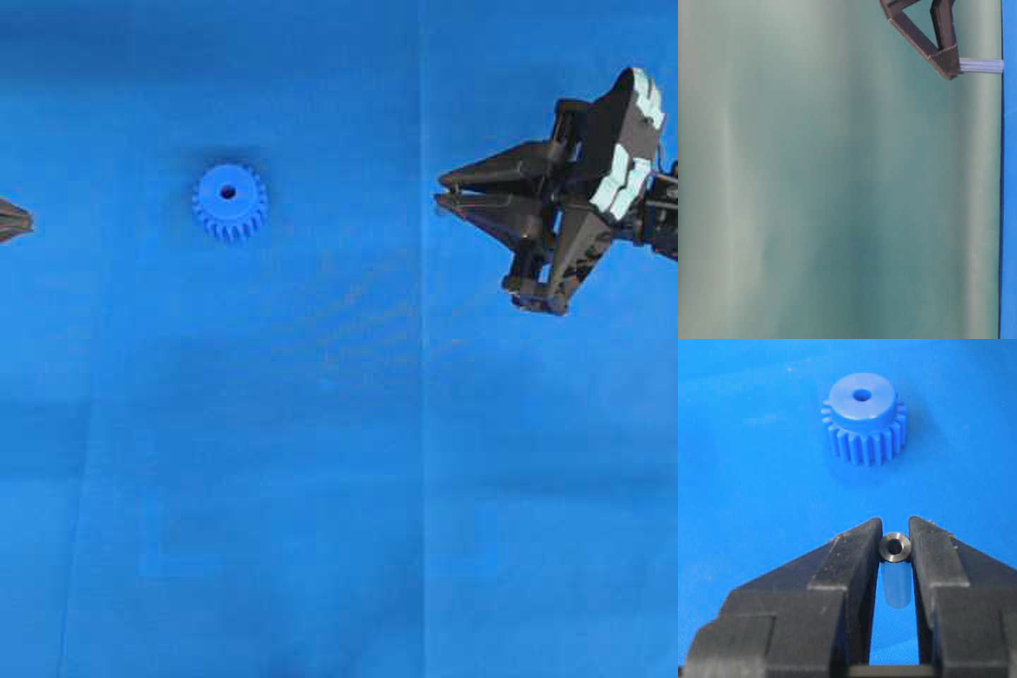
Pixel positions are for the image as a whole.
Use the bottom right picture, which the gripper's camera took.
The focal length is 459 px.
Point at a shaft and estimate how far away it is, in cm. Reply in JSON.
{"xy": [894, 548], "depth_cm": 15.5}
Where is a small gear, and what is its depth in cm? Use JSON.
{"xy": [861, 418], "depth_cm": 31.2}
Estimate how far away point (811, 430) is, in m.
0.371
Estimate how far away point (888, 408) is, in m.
0.318
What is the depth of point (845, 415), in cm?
31.2
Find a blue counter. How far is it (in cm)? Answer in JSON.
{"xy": [1013, 445], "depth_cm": 35.8}
